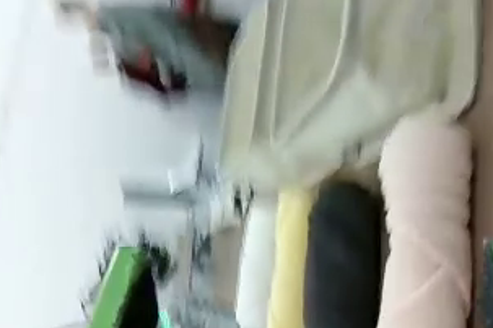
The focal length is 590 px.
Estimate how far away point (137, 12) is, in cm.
244.3
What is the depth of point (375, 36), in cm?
48.5
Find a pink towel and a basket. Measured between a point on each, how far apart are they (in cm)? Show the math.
Pink towel: at (425, 262), depth ≈ 44.0 cm
Basket: at (368, 43), depth ≈ 48.1 cm
Gap in the image plane ≈ 17.7 cm
Depth gap = 48.1 - 44.0 = 4.1 cm
Straight-line distance = sqrt(gap in the image plane^2 + depth gap^2) = sqrt(17.7^2 + 4.1^2) = 18.2 cm
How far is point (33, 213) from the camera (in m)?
4.21
